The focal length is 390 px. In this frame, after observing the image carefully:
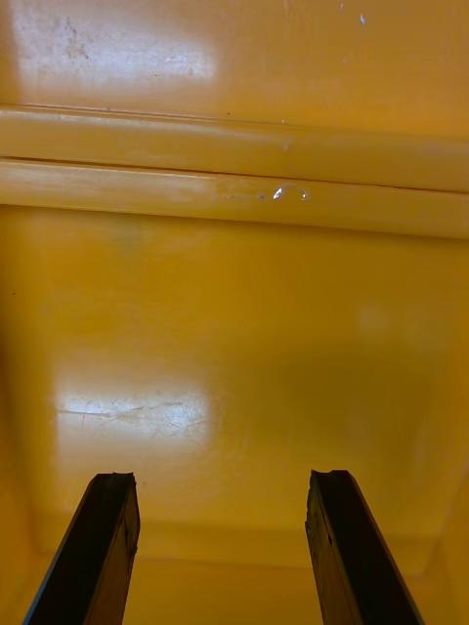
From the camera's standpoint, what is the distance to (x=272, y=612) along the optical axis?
266mm

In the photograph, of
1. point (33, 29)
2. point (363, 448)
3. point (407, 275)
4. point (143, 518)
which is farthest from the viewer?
point (143, 518)

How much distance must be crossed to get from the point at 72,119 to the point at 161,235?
3.20 inches

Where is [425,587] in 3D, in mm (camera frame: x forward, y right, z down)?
(280, 148, 210)

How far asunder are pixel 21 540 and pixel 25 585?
0.100ft

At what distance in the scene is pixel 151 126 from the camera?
12.4 centimetres

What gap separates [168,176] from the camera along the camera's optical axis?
128 mm

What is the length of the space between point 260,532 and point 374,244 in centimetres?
21.6

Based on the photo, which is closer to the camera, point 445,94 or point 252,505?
point 445,94

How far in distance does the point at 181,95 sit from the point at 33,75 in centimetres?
6.8

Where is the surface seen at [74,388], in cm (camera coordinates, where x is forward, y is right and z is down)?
(23.3, -9.2, 5.2)

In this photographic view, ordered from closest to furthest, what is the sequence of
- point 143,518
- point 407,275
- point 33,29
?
point 33,29 → point 407,275 → point 143,518

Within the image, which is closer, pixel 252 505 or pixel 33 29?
pixel 33 29

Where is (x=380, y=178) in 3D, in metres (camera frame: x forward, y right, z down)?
(0.126, 0.051, -0.041)

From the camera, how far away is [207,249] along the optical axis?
7.93 inches

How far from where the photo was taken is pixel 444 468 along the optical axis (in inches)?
9.86

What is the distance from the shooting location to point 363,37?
16.7 centimetres

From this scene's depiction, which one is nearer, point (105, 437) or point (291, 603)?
point (105, 437)

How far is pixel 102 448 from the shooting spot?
249mm

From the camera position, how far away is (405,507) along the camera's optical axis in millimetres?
263

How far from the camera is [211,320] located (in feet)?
0.708

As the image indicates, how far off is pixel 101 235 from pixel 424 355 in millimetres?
193

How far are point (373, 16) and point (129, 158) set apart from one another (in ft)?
0.419
